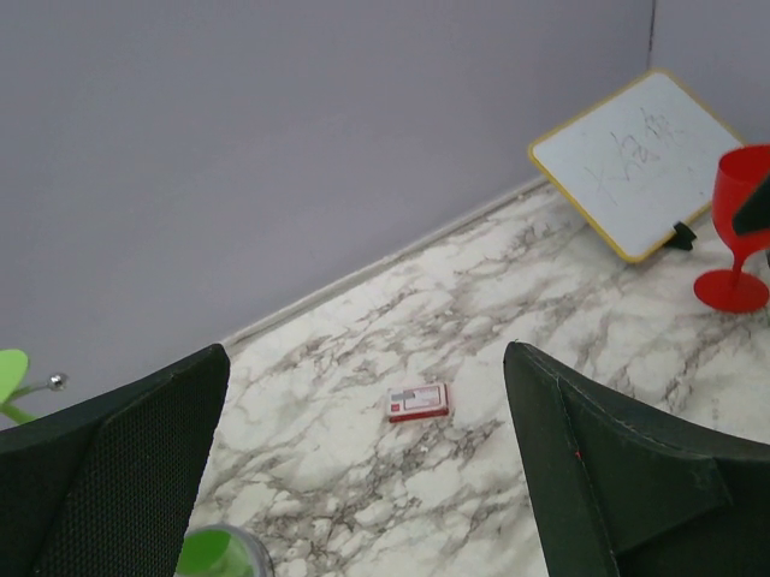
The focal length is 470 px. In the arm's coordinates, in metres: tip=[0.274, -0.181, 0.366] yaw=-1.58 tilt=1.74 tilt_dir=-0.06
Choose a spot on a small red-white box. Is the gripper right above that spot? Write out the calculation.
Small red-white box: at (424, 402)
Going straight down, the gripper lands: below the image
Gap right in the image: about -0.032 m
Gap up in the image: about 0.228 m
Image right, in the arm's axes = (cos(yaw), sin(yaw)) = (cos(-1.58), sin(-1.58)) = (-0.009, -1.000)
Image up, in the arm's axes = (-sin(yaw), cos(yaw)) = (1.000, -0.009)
Move = gap right * image right + gap up * image up = -0.032 * (-0.009, -1.000) + 0.228 * (1.000, -0.009) = (0.228, 0.030) m
New position = tip + move = (0.274, -0.181) + (0.228, 0.030) = (0.502, -0.151) m
Length of the move = sqrt(0.228^2 + 0.030^2) = 0.230 m
Lined up (within 0.02 m)? 0.230 >= 0.02, so no
